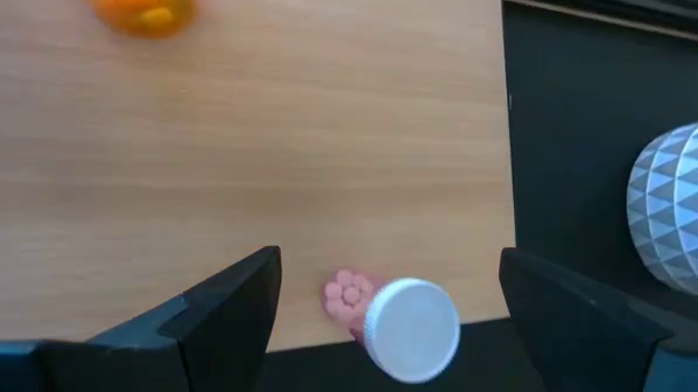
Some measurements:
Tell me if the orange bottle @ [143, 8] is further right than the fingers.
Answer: no
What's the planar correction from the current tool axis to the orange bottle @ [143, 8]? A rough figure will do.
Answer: left 8 centimeters / up 7 centimeters
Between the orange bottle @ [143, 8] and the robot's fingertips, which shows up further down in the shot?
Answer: the robot's fingertips
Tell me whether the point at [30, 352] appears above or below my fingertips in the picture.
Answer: below
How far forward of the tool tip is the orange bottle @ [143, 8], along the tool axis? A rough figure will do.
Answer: around 5 centimeters
